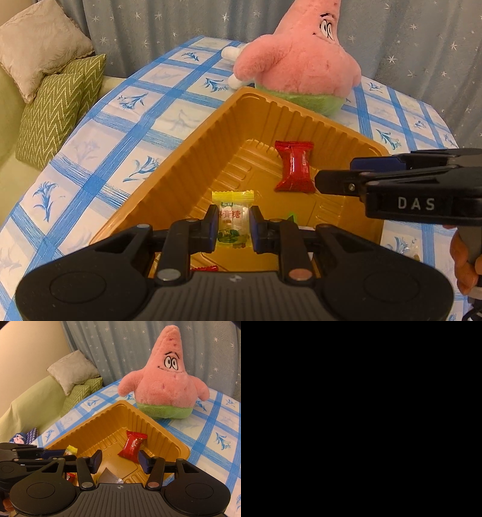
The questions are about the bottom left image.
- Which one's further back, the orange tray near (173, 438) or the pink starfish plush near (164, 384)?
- the pink starfish plush
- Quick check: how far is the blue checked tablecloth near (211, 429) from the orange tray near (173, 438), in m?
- roughly 0.162 metres
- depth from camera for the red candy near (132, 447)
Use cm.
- roughly 22.6 centimetres
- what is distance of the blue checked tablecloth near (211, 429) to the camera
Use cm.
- roughly 22.9 centimetres
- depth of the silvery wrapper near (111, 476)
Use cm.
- roughly 20.7 centimetres
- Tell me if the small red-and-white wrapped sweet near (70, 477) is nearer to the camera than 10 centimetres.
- nope
